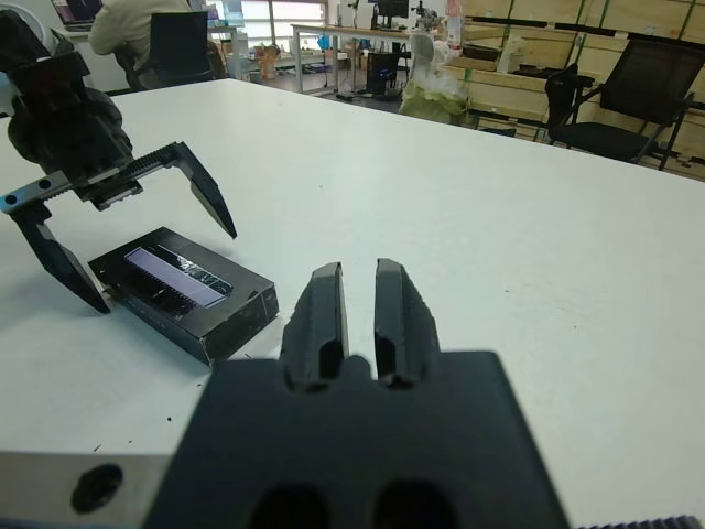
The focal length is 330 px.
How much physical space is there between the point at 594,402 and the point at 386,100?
394.4cm

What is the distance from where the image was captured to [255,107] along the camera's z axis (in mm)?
694

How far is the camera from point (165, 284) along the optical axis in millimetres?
203

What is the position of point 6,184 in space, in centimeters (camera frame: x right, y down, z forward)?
(-40.2, -11.0, 35.1)

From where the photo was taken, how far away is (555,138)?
6.366 feet

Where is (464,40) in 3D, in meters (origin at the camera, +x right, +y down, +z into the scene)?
(0.759, -1.839, 2.462)

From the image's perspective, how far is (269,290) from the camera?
206 mm

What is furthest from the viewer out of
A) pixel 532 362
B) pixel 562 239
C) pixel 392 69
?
pixel 392 69

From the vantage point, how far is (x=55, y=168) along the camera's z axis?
0.647 feet

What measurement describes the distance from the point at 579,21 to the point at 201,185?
2.76 meters

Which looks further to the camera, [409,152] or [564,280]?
[409,152]

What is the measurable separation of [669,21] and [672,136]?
0.64 metres

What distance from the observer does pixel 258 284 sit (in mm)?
206

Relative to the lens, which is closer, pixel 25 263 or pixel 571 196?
pixel 25 263

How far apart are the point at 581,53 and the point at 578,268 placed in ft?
8.46

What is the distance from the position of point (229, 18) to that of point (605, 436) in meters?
4.54

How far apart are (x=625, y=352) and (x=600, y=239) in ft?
0.51

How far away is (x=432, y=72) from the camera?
7.514 feet

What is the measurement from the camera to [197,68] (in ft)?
6.50

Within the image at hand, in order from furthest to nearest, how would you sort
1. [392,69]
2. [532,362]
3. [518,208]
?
1. [392,69]
2. [518,208]
3. [532,362]

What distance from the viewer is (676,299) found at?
0.25 metres

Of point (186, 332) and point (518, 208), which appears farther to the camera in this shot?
point (518, 208)

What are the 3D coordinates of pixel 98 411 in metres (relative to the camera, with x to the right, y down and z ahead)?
(-0.131, 0.064, 0.159)
